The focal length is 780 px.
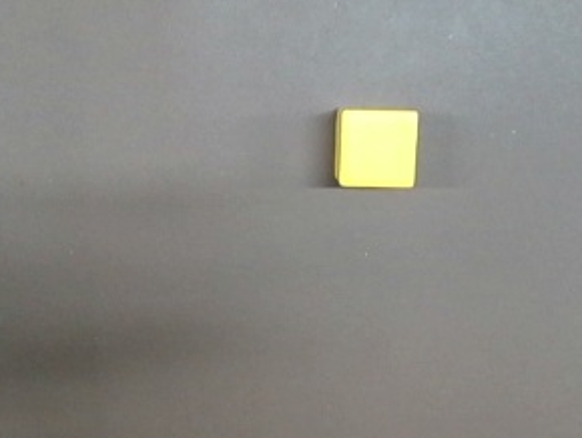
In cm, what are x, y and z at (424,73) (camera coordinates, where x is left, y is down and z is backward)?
(-9.3, -10.1, -55.4)

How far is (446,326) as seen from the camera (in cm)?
58.4

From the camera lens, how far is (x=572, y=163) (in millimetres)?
565

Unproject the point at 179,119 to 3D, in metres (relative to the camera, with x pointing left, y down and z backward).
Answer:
(0.079, -0.070, -0.558)

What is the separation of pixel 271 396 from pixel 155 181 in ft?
0.609

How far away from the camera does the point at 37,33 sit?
1.797 feet

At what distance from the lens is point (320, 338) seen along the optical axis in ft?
1.917

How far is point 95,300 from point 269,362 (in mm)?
140

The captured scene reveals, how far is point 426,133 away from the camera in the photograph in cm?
56.1

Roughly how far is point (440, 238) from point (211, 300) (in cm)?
17.5

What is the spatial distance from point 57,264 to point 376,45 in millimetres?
280

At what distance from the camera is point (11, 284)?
0.576m

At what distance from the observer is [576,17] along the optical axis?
54.9 centimetres

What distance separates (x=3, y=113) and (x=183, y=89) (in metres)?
0.131

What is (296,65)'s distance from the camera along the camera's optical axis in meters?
0.553

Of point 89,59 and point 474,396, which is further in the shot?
point 474,396

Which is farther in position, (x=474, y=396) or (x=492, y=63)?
(x=474, y=396)

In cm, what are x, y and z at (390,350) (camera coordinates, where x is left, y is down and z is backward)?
(-7.5, 10.0, -58.6)

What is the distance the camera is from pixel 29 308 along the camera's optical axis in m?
0.579

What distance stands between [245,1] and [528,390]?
0.356 metres
